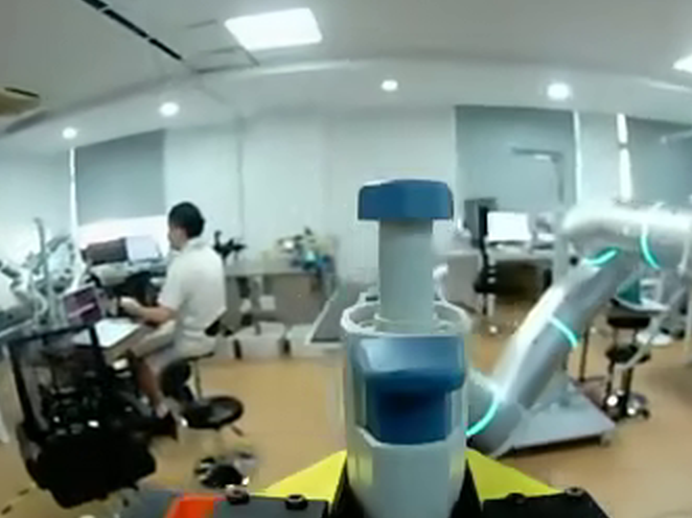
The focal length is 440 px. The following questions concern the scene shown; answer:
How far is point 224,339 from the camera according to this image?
3.87m

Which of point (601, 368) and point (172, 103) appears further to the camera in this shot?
point (172, 103)

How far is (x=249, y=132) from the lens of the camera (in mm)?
5325

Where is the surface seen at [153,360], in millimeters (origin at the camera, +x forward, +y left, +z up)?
(2387, 1139, -568)

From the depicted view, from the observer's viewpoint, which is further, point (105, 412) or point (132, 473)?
point (105, 412)

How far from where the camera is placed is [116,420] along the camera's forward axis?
1.69 m

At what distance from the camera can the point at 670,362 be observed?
2.91 m

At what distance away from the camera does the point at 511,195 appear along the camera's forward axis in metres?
5.29

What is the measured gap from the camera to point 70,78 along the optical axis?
303.6 centimetres

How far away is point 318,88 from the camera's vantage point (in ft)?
14.26

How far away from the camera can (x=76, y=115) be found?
12.652 feet

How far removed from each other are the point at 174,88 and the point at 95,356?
292.6cm

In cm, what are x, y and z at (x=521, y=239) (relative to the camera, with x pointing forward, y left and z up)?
(508.2, -211.1, 25.9)

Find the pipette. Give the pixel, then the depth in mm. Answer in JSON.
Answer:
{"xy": [404, 456], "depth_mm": 76}

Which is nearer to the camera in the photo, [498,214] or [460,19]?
[460,19]

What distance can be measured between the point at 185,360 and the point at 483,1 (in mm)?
2849

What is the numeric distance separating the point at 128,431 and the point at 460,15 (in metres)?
3.19

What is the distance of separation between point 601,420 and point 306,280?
276.0 centimetres
